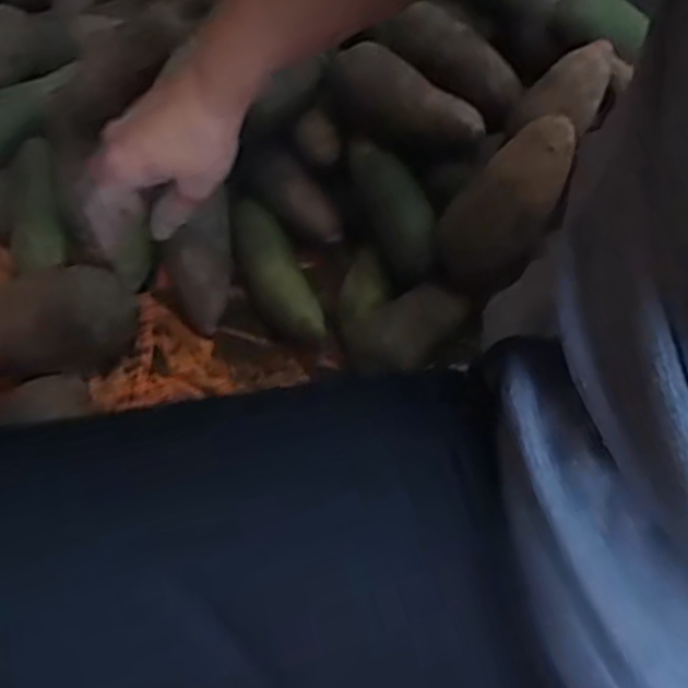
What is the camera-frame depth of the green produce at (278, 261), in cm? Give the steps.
Opposite edges: (237, 199), (308, 342)
Physical span parallel to the image plane ≈ 16.4 cm
Apparent span = √((308 - 237)² + (342 - 199)²) = 160 px
Focal length ≈ 780 px
Depth = focal length × physical span / apparent span = 780 × 16.4 / 160 = 79.9 cm
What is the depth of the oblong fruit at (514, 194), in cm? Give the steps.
Opposite edges: (576, 136), (445, 279)
Physical span parallel to the image plane ≈ 17.9 cm
Apparent span = √((576 - 445)² + (279 - 136)²) = 194 px
Depth = focal length × physical span / apparent span = 780 × 17.9 / 194 = 72.0 cm
